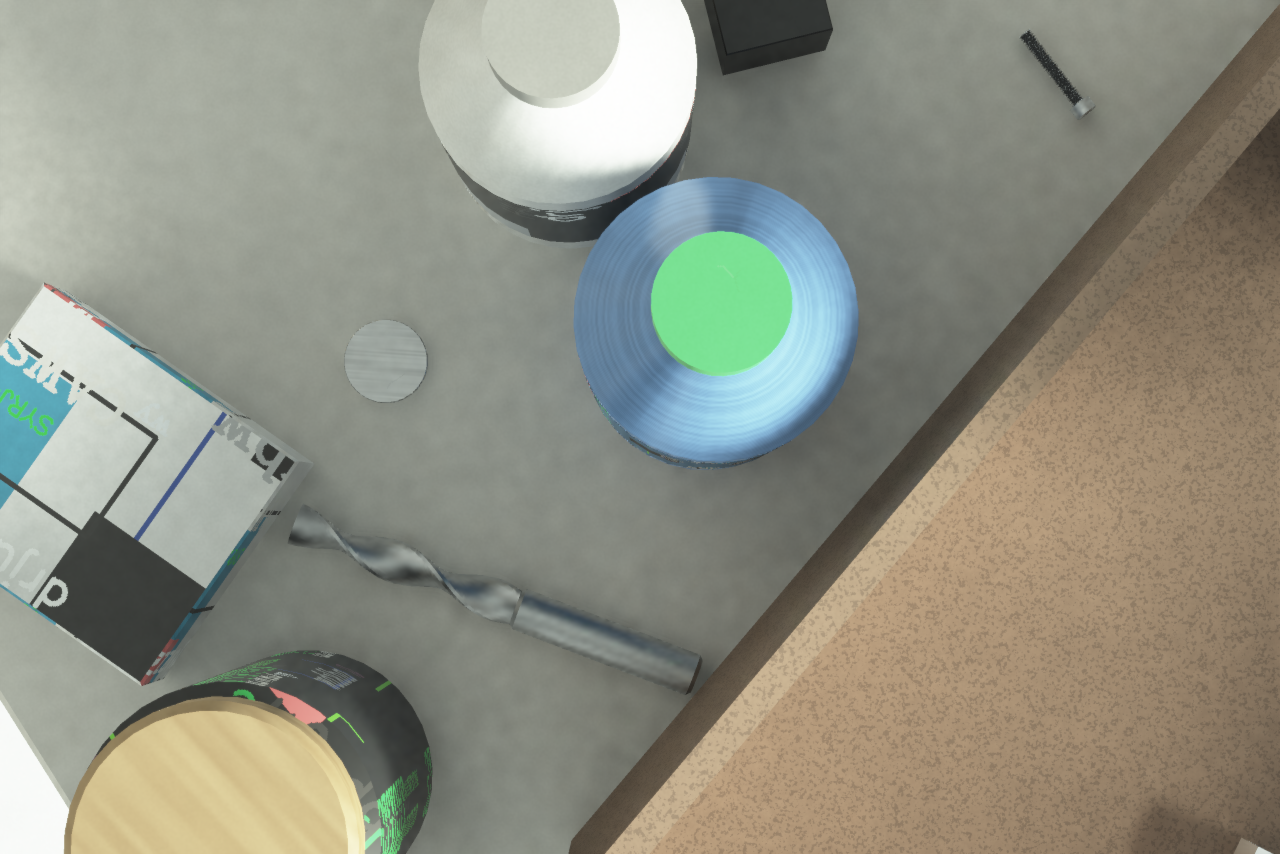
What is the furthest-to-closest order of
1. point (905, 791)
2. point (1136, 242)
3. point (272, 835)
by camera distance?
1. point (905, 791)
2. point (1136, 242)
3. point (272, 835)

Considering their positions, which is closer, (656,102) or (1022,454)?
(656,102)

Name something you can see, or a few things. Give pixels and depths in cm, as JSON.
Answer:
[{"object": "bolt", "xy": [1058, 77], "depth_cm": 64.9}]

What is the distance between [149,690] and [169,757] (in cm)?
15.4

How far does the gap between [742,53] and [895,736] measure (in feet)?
0.61

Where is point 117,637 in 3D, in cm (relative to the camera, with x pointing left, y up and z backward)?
(13.4, -5.4, -61.9)

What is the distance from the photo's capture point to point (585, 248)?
652 millimetres

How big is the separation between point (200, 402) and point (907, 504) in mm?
196

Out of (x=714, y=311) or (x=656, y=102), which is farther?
(x=656, y=102)

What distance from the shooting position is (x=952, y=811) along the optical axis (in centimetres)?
64.3

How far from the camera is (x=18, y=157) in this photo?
653mm

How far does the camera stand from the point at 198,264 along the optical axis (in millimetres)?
652

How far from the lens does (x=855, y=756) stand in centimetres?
64.4

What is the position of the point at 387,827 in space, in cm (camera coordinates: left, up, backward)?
(5.6, -8.8, -53.0)

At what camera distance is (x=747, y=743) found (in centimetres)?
64.4

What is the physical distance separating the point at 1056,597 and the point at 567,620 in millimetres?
131

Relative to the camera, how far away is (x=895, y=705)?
644 mm

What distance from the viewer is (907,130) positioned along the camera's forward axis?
0.65 metres
